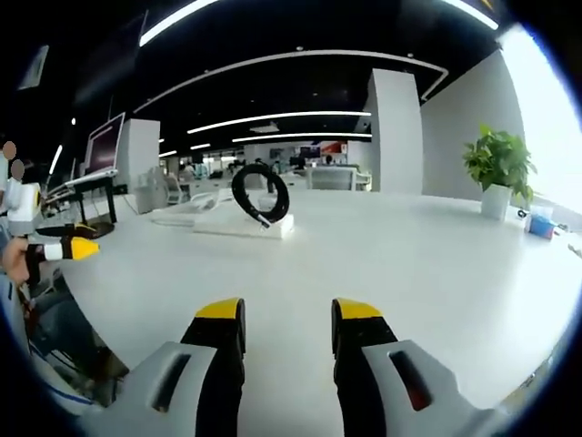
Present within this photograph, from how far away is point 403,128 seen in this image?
2320mm

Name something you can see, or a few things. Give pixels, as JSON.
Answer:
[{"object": "cable", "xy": [259, 202]}]

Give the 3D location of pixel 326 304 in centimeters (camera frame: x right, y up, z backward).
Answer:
(3.4, -8.1, -16.7)

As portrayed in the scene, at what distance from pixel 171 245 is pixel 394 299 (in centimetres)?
36.4

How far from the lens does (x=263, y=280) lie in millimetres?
213

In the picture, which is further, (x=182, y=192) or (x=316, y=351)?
(x=182, y=192)

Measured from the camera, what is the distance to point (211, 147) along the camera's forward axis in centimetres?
486.7

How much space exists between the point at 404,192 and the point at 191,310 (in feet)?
9.757

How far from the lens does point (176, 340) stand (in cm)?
10.6

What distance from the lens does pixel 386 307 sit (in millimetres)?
153

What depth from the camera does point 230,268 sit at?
24.1cm

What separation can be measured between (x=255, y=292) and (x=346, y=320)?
0.406ft

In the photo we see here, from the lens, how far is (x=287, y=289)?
194mm

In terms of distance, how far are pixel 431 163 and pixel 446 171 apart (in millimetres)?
491

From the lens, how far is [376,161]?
2721mm

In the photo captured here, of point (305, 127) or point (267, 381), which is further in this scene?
point (305, 127)

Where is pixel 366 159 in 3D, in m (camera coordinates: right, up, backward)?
(2.123, 1.619, -4.830)

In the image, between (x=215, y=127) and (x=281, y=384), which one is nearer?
(x=281, y=384)
